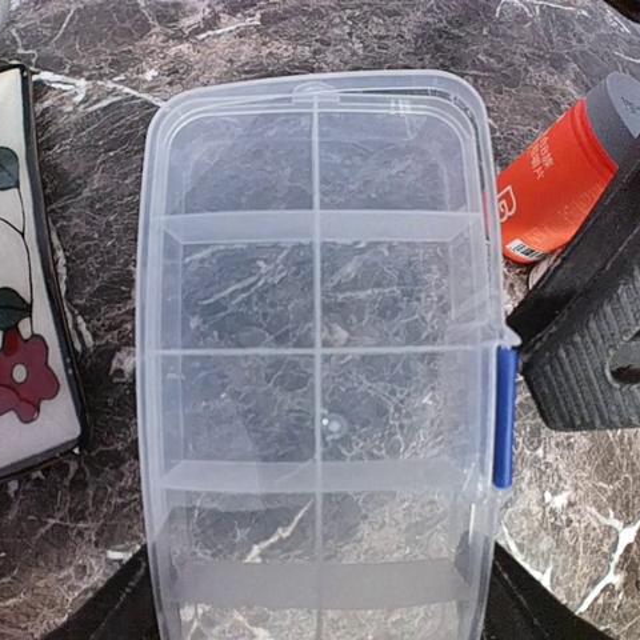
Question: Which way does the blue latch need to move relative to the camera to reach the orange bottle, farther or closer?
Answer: farther

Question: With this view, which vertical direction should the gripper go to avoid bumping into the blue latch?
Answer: down

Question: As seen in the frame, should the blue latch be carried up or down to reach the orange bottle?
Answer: up

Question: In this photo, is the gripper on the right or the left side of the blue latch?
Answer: left

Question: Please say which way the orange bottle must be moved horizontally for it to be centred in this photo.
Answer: left

